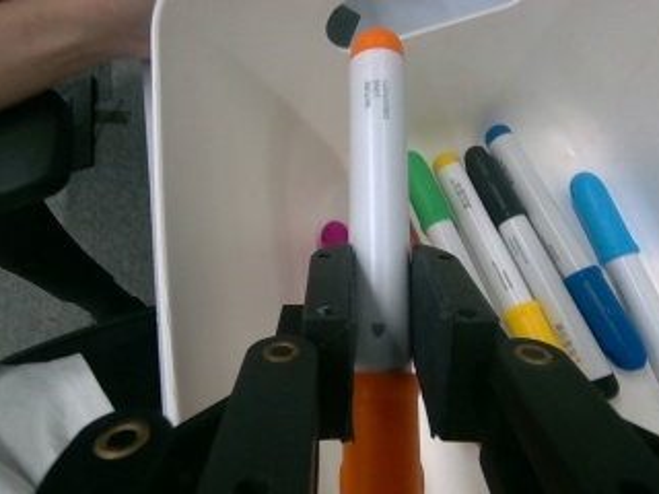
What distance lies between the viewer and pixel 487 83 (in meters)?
0.22

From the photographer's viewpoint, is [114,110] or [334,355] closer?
[334,355]

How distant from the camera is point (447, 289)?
0.08 metres

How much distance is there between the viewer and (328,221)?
0.24m

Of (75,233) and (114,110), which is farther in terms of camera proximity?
(114,110)

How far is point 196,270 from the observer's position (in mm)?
110

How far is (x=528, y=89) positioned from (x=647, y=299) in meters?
0.11

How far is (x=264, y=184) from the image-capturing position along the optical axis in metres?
0.18

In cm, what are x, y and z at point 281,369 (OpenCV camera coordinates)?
(-0.7, 1.8, 6.5)

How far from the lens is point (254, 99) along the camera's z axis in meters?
0.18

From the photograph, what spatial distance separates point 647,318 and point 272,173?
6.98 inches

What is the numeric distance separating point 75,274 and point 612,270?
1.479 feet

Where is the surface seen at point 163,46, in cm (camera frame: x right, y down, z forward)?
(-4.5, -5.5, 12.3)

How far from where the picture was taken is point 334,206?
0.798 ft

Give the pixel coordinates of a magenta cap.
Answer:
(334,233)

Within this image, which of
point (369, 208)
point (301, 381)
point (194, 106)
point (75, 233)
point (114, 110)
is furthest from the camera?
point (114, 110)

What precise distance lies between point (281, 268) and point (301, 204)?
0.178 feet

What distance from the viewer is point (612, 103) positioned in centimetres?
20.7
